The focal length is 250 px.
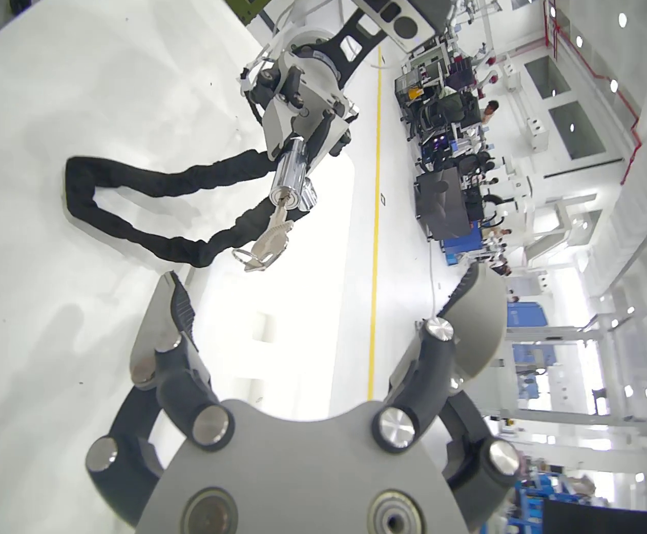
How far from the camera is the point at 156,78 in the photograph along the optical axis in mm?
284

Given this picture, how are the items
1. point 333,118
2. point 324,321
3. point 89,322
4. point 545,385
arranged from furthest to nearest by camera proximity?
point 545,385 > point 324,321 > point 89,322 > point 333,118

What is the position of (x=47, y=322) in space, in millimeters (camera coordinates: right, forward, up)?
(-240, 189, -49)

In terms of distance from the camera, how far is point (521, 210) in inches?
152.32

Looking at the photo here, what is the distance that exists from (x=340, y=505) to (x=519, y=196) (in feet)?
16.459

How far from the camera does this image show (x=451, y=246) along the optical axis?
15.412 ft

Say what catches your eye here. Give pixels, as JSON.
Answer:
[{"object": "small split ring", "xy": [245, 258]}, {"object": "key", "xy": [270, 240]}]

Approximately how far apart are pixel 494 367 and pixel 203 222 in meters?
3.044

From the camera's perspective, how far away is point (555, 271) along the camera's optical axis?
15.835 feet

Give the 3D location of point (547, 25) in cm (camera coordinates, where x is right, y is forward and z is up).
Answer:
(470.1, 437.7, 500.3)

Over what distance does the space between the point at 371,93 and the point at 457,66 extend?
198.1 cm

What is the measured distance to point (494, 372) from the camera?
2.455 metres

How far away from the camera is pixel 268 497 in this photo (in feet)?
0.160

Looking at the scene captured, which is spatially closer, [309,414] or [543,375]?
[309,414]

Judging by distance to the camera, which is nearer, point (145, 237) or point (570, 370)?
point (145, 237)

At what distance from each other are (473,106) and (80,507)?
532.6cm

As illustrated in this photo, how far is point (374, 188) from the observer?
2686 mm

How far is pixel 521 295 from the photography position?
5078mm
